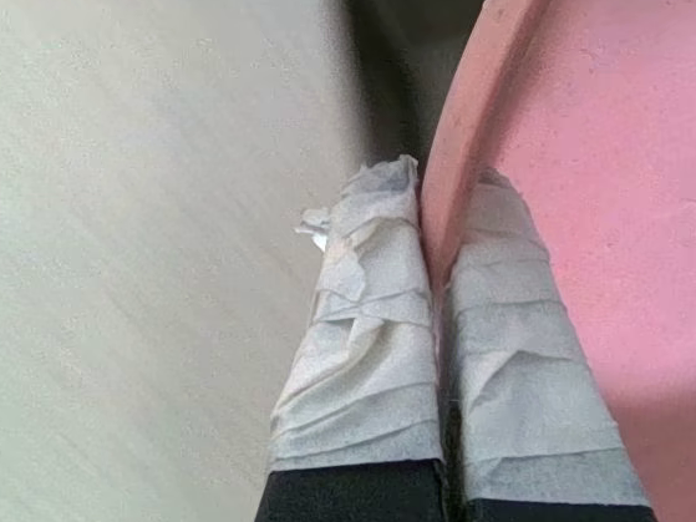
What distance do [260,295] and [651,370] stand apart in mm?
137

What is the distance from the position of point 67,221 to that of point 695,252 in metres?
0.215

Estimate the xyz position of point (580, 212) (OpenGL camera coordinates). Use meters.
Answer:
(0.042, 0.009, -0.150)

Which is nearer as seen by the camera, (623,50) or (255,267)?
(623,50)

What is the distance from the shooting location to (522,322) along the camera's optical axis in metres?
0.097

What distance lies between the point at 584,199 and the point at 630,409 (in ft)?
0.204

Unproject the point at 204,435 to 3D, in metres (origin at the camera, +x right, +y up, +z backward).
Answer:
(-0.048, -0.058, -0.274)

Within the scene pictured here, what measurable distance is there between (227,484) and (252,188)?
0.329 ft

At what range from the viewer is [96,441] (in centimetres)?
28.3

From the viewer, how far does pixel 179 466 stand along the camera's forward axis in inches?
10.78

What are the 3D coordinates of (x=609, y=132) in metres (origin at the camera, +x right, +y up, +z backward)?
(0.046, 0.023, -0.144)

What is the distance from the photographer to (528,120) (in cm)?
13.3

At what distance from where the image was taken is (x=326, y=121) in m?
0.288

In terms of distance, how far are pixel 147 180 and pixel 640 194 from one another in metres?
0.190

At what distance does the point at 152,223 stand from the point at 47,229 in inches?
1.60

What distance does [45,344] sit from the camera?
11.57 inches

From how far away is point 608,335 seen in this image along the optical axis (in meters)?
0.172

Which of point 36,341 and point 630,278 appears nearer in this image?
point 630,278

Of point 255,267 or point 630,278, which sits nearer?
point 630,278

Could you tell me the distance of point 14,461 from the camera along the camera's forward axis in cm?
29.0

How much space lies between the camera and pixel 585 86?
0.136 meters
